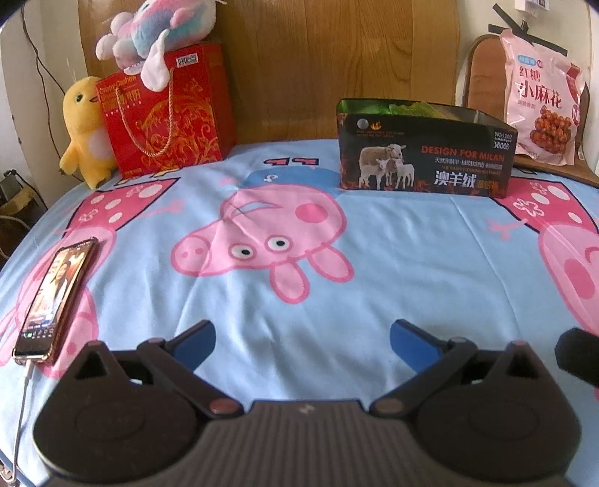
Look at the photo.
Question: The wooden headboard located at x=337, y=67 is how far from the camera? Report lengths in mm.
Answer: That's 391 mm.

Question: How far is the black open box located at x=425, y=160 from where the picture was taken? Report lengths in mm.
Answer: It's about 254 mm away.

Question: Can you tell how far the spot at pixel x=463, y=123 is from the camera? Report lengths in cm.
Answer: The camera is 22 cm from the spot at pixel x=463, y=123.

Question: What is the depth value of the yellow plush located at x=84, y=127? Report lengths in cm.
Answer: The camera is 33 cm from the yellow plush located at x=84, y=127.

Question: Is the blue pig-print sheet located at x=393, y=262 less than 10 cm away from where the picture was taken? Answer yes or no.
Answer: no

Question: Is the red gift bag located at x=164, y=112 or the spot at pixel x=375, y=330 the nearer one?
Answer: The spot at pixel x=375, y=330, it seems.

